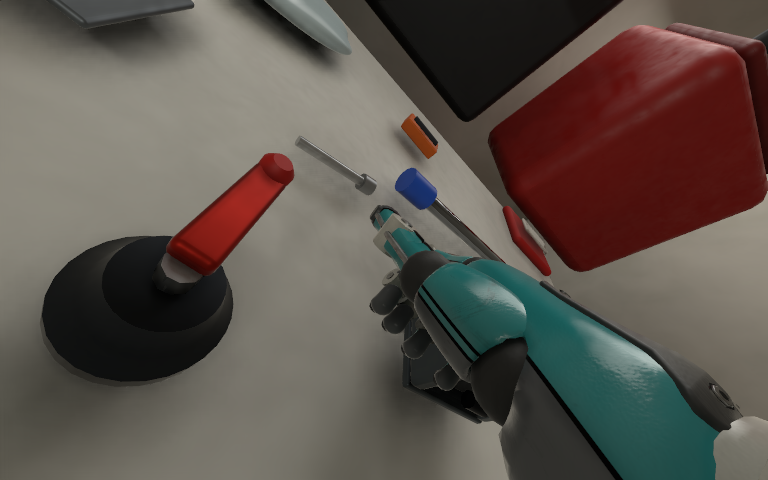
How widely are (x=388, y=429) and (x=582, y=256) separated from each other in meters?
1.496

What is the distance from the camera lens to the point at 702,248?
184.0 cm

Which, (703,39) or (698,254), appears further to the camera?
(698,254)

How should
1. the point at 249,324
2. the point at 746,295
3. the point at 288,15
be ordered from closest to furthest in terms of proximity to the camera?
the point at 249,324
the point at 288,15
the point at 746,295

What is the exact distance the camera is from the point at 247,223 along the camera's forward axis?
137mm

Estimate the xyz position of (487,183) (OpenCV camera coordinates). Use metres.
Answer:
(0.986, -0.538, 2.771)

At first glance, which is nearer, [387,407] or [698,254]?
[387,407]

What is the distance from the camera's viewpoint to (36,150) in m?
0.164

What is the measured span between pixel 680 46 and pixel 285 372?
1495mm

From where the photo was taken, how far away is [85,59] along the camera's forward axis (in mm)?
210

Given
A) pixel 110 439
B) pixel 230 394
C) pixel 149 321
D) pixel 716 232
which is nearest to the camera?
pixel 149 321

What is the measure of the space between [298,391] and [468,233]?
0.377 meters

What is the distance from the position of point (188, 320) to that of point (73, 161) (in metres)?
0.143

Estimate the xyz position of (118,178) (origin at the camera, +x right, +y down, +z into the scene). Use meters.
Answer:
(-0.172, -0.040, 0.188)

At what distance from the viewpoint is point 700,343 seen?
5.275ft

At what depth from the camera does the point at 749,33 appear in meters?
1.864

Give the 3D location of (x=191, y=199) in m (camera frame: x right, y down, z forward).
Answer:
(-0.143, -0.030, 0.217)

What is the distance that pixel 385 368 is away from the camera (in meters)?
0.275

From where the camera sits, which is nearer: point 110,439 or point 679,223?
point 110,439

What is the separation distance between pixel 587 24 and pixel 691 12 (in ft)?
5.244

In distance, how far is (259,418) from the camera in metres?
0.180

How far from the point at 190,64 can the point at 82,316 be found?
274 millimetres

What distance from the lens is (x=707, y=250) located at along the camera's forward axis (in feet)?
5.960
